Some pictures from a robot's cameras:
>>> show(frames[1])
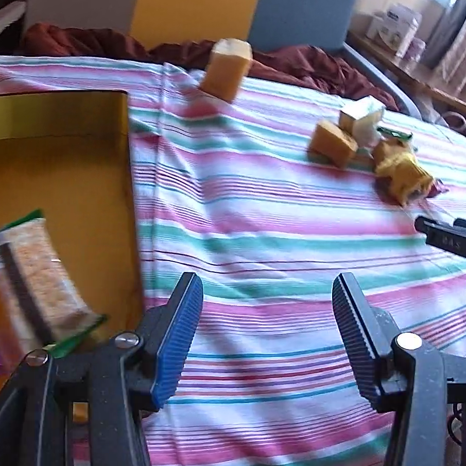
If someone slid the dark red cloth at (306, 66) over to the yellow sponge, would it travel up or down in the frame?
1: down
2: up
1
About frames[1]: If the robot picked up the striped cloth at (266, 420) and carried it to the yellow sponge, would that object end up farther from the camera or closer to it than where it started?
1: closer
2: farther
2
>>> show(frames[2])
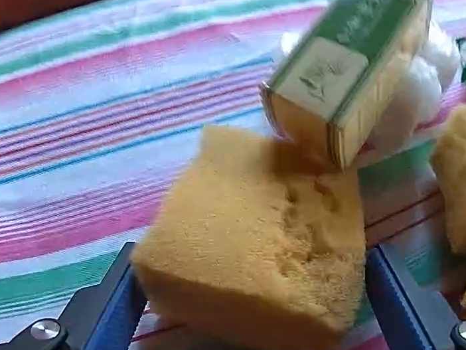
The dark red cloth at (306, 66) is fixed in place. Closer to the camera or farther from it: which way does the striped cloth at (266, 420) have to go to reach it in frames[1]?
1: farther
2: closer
1
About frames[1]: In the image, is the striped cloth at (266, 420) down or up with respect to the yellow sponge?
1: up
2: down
2
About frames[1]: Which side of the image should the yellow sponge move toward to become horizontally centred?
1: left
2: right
1
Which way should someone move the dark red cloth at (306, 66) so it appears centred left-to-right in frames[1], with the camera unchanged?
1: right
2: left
2
